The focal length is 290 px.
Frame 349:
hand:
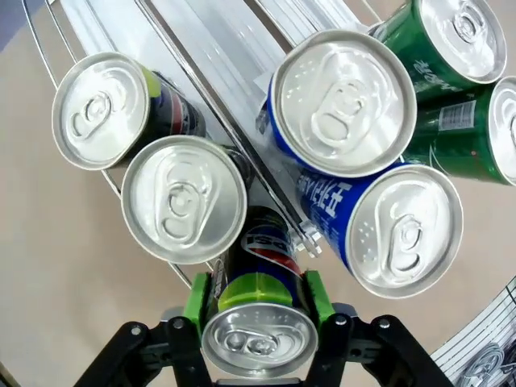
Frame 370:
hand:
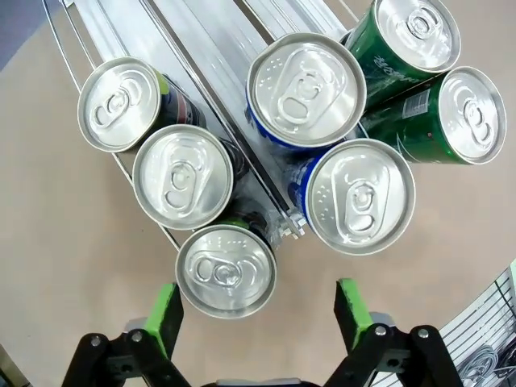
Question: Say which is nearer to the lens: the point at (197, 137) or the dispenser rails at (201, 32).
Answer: the point at (197, 137)

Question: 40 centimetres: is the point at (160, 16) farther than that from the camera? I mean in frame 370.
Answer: no

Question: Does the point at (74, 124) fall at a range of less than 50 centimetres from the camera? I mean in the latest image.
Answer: yes

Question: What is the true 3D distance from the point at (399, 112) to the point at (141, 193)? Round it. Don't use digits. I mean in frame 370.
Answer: sixteen centimetres

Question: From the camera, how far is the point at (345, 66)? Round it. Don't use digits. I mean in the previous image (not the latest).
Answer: nine centimetres

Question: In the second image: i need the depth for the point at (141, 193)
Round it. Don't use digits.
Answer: fourteen centimetres

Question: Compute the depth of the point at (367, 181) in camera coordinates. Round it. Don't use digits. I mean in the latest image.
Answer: twelve centimetres

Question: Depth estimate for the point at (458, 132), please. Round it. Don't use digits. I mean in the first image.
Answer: eleven centimetres

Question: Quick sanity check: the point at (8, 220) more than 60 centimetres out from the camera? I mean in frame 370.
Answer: no

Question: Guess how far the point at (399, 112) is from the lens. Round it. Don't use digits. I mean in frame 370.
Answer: sixteen centimetres

